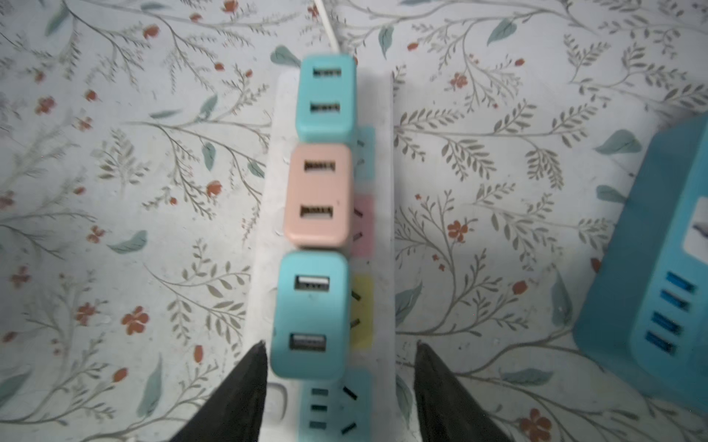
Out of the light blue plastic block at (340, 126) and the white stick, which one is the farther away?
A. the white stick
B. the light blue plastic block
A
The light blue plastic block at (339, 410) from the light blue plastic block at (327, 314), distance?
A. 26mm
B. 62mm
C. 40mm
B
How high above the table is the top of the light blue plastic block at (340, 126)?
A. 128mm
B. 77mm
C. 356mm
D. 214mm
B
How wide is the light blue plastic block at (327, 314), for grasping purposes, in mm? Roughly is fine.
25mm
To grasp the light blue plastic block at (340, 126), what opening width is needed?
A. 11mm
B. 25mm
B
